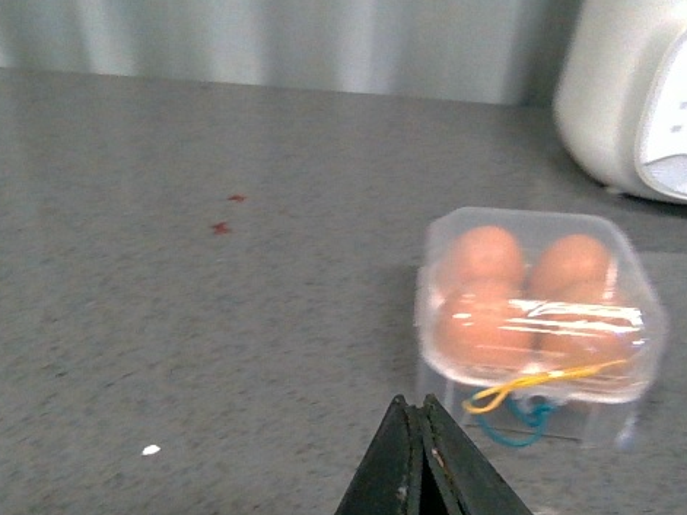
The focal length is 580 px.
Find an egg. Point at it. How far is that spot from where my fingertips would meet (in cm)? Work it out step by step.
Where the fingertips would meet: at (404, 417), depth ≈ 10.2 cm
Egg: at (573, 260), depth ≈ 27.3 cm
Forward = object depth - fingertip depth = 27.3 - 10.2 = 17.1 cm
Right of the fingertips ≈ 9.5 cm
Down from the fingertips ≈ -3.8 cm
Straight-line distance = √(forward² + right² + down²) = √(17.1² + 9.5² + (-3.8)²) = 19.9 cm
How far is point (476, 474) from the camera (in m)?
0.077
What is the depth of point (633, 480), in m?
0.239
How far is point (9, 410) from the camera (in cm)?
25.1
